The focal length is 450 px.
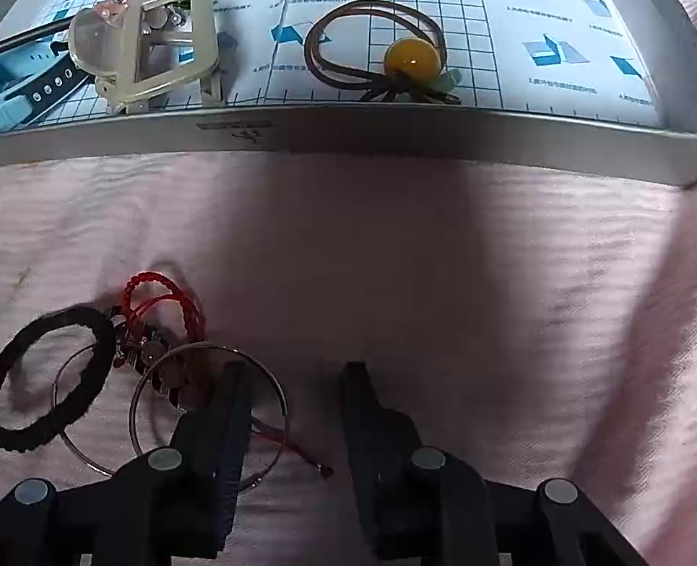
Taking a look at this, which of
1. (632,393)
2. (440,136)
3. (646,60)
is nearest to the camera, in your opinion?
(632,393)

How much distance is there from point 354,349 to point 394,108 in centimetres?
6.5

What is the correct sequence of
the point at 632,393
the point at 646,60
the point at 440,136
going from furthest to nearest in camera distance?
the point at 646,60
the point at 440,136
the point at 632,393

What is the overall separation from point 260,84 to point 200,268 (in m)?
0.073

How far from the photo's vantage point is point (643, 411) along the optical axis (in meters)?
0.096

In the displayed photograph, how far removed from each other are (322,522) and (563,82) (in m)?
0.169

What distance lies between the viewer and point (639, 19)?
146 millimetres

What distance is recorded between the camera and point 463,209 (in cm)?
13.2

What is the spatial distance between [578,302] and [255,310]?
0.312 feet

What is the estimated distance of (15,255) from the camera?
0.452 feet

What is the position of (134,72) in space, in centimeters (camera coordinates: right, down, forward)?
(-7.0, -7.1, 12.4)

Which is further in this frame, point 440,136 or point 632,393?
point 440,136

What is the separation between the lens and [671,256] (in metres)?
0.120

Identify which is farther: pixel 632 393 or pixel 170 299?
pixel 170 299

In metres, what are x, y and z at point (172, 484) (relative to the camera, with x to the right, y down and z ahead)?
(-0.031, 0.037, 0.069)

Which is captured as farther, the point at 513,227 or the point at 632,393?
the point at 513,227

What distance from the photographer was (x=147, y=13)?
13.7 centimetres

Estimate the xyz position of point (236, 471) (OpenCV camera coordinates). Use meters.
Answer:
(-0.021, 0.038, 0.081)

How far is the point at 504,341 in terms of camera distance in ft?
0.386

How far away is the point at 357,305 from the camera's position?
0.405ft

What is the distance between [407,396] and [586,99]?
0.420 ft

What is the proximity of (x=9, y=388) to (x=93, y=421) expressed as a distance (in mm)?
37

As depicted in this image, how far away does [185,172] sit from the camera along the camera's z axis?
0.141 m
